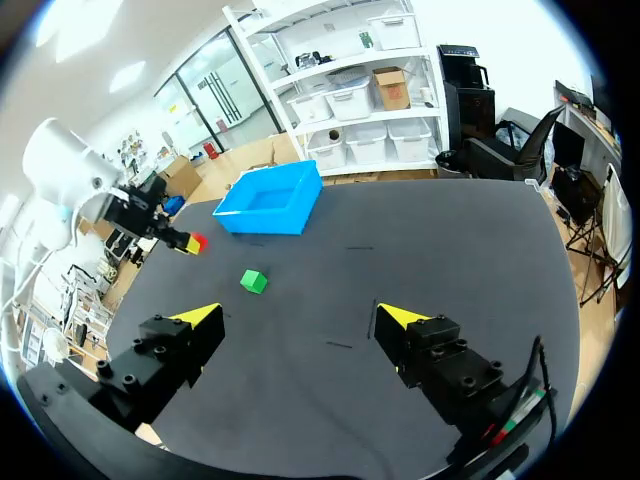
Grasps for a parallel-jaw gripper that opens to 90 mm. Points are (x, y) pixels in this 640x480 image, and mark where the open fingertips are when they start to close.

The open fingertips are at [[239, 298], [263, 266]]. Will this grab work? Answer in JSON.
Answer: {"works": true}

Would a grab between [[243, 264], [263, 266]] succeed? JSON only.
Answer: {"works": false, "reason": "misses"}

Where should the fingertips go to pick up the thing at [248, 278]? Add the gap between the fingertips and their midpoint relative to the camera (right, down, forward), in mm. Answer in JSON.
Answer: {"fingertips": [[248, 298], [264, 270]], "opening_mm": 59, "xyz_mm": [-92, 90, 362]}

